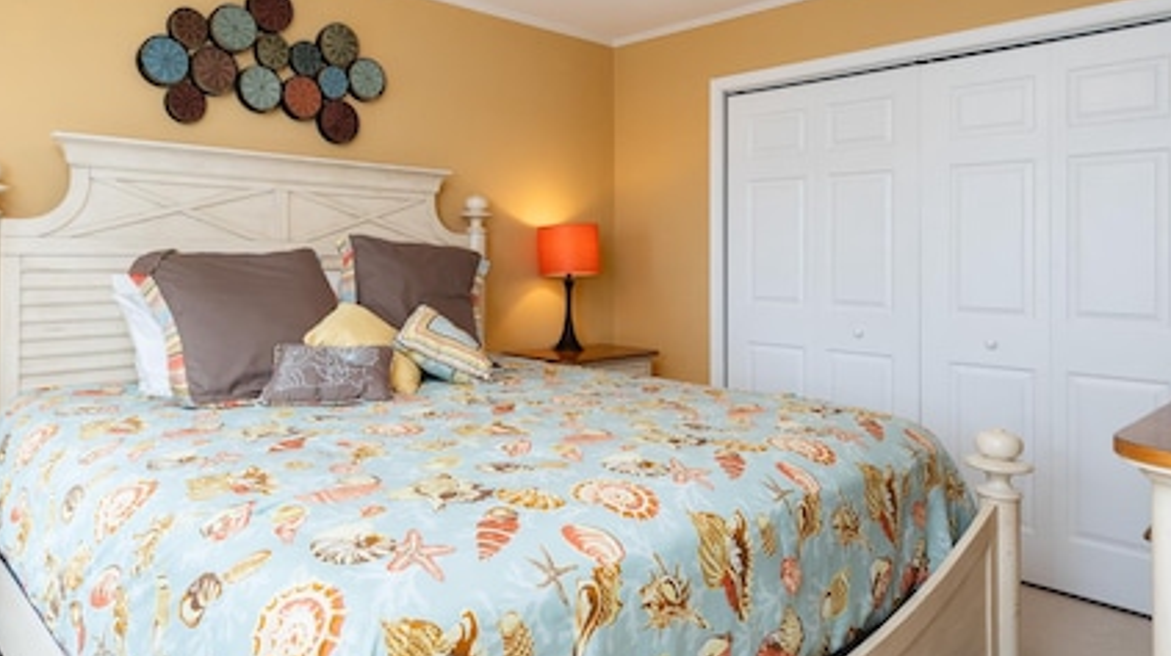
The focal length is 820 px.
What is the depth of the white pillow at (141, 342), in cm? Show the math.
Edges: (127, 273), (159, 398)
Physical size ≈ 38.2 cm
Size in the image = √((159 - 127)² + (398 - 273)²) = 129 px
Depth = focal length · physical size / size in the image = 820 · 38.2 / 129 = 242.8 cm
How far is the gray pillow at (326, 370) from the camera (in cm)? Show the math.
Edges: (261, 390), (392, 390)
Physical size ≈ 36.9 cm
Size in the image = 392 - 261 = 131 px
Depth = focal length · physical size / size in the image = 820 · 36.9 / 131 = 231.0 cm
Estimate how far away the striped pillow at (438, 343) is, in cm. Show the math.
Edges: (405, 321), (489, 380)
Physical size ≈ 33.5 cm
Size in the image = √((489 - 405)² + (380 - 321)²) = 103 px
Depth = focal length · physical size / size in the image = 820 · 33.5 / 103 = 266.7 cm
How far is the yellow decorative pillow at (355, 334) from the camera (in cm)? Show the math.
Edges: (311, 328), (420, 387)
Physical size ≈ 37.7 cm
Size in the image = √((420 - 311)² + (387 - 328)²) = 124 px
Depth = focal length · physical size / size in the image = 820 · 37.7 / 124 = 249.3 cm
